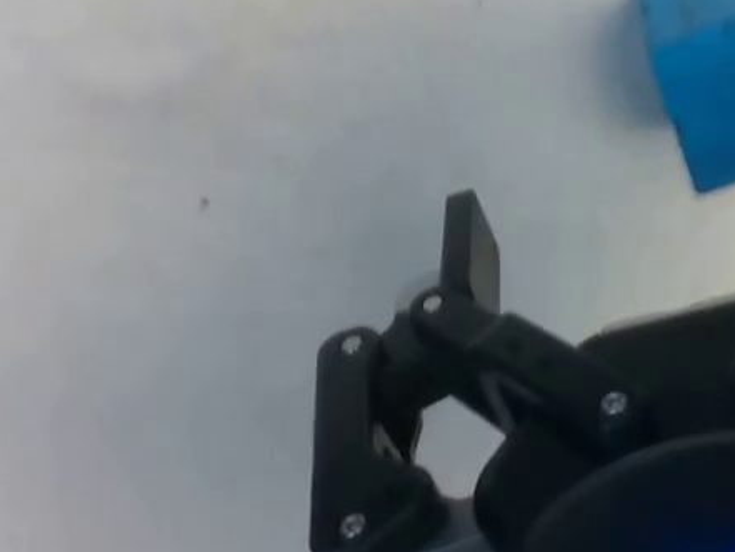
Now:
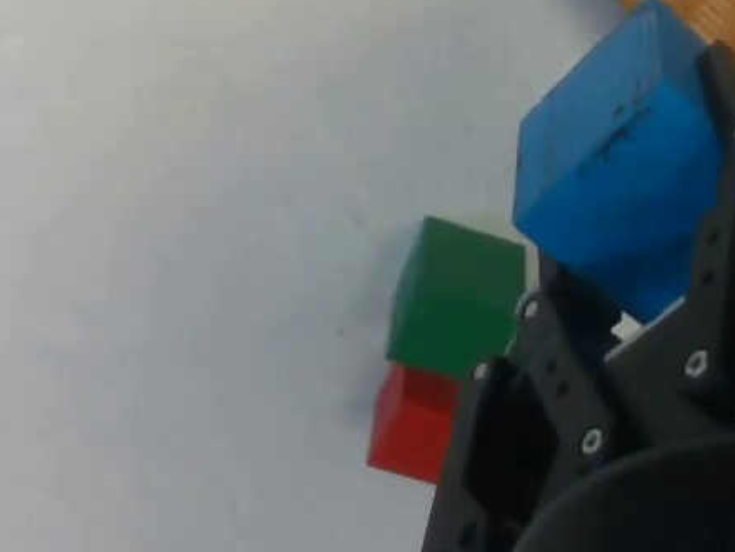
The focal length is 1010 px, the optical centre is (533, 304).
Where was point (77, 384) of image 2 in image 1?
[261, 504]
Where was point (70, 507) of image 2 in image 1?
out of view
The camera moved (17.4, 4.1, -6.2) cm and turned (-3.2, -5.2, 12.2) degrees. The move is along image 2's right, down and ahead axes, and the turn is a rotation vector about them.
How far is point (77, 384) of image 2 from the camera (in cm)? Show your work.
Same point in image 1: (261, 504)
Lens distortion: small
Without the rotation = (261, 504) rotated by (3.2, 5.2, -12.2) degrees = (400, 485)
Shift in x = 400 − 77 = 323 px
Pixels from centre = 400 − 533 = -133 px
Depth = (focal length × move right − pixels from centre × move ahead) ÷ shift = (1010 × 17.4 − (-133) × (-6.2)) ÷ 323 = (17574 − 824.6) ÷ 323 = 16749.4 ÷ 323 = 51.9 cm
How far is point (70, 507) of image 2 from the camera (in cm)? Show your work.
Same point in image 1: out of view, so can't triangulate
Depth ≈ 58.8 cm
